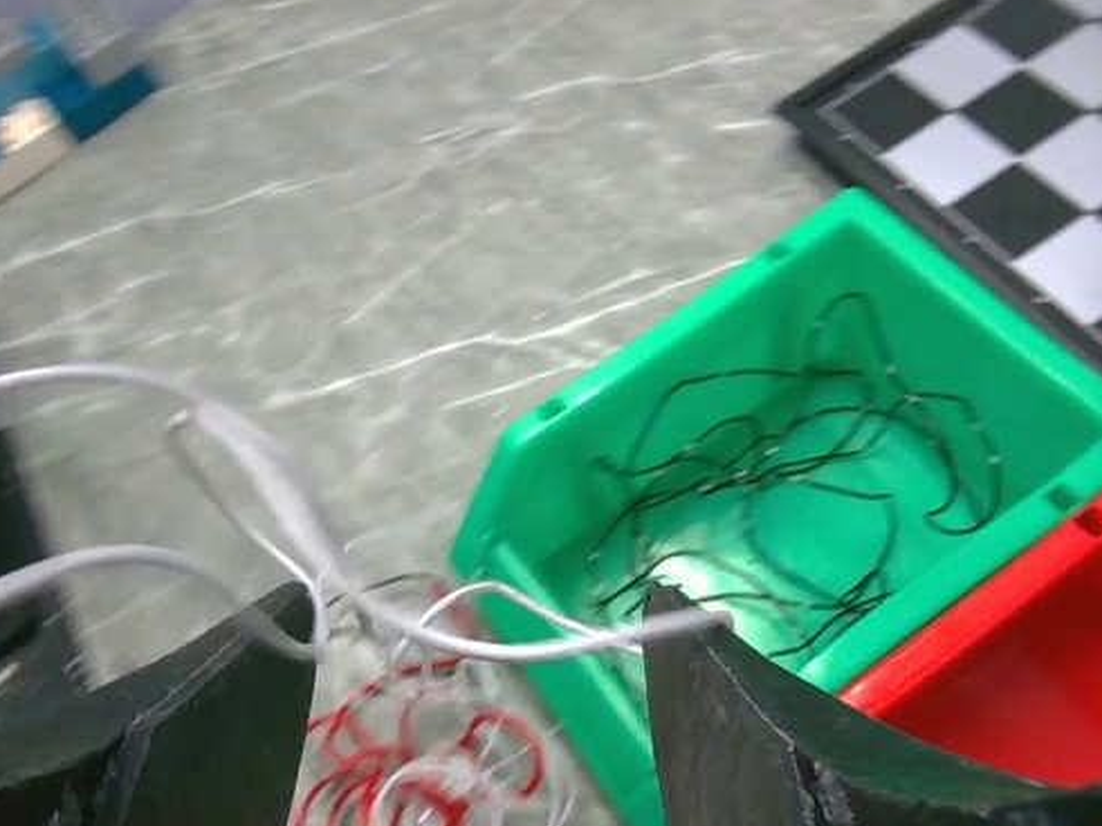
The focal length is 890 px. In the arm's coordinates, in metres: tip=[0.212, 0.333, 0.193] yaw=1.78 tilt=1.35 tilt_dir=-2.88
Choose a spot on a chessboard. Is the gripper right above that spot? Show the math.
Chessboard: pixel (1031, 120)
Where the gripper would land: (603, 759)
Offset right in the image ≈ 0.181 m
Offset up in the image ≈ 0.242 m
Image right, in the arm's axes = (cos(yaw), sin(yaw)) = (cos(1.78), sin(1.78)) = (-0.208, 0.978)
Image up, in the arm's axes = (-sin(yaw), cos(yaw)) = (-0.978, -0.208)
Move = offset right · image right + offset up · image up = 0.181 · (-0.208, 0.978) + 0.242 · (-0.978, -0.208) = (-0.274, 0.127) m
Target = tip + move = (0.212, 0.333) + (-0.274, 0.127) = (-0.062, 0.460) m
Distance to move = √((-0.274)² + 0.127²) = 0.302 m
Lined up (within 0.02 m)? 0.302 ≥ 0.02, so no
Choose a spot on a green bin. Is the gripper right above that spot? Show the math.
Green bin: pixel (526, 517)
Where the gripper would land: (603, 759)
Offset right in the image ≈ -0.023 m
Offset up in the image ≈ 0.080 m
Image right, in the arm's axes = (cos(yaw), sin(yaw)) = (cos(1.78), sin(1.78)) = (-0.208, 0.978)
Image up, in the arm's axes = (-sin(yaw), cos(yaw)) = (-0.978, -0.208)
Move = offset right · image right + offset up · image up = -0.023 · (-0.208, 0.978) + 0.080 · (-0.978, -0.208) = (-0.073, -0.039) m
Target = tip + move = (0.212, 0.333) + (-0.073, -0.039) = (0.139, 0.294) m
Distance to move = √((-0.073)² + (-0.039)²) = 0.083 m
Lined up (within 0.02 m)? 0.083 ≥ 0.02, so no
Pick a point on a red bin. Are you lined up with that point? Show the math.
Red bin: pixel (1098, 618)
Where the gripper would land: (603, 759)
Offset right in the image ≈ 0.158 m
Offset up in the image ≈ 0.042 m
Image right, in the arm's axes = (cos(yaw), sin(yaw)) = (cos(1.78), sin(1.78)) = (-0.208, 0.978)
Image up, in the arm's axes = (-sin(yaw), cos(yaw)) = (-0.978, -0.208)
Move = offset right · image right + offset up · image up = 0.158 · (-0.208, 0.978) + 0.042 · (-0.978, -0.208) = (-0.074, 0.146) m
Target = tip + move = (0.212, 0.333) + (-0.074, 0.146) = (0.138, 0.479) m
Distance to move = √((-0.074)² + 0.146²) = 0.164 m
Lined up (within 0.02 m)? 0.164 ≥ 0.02, so no
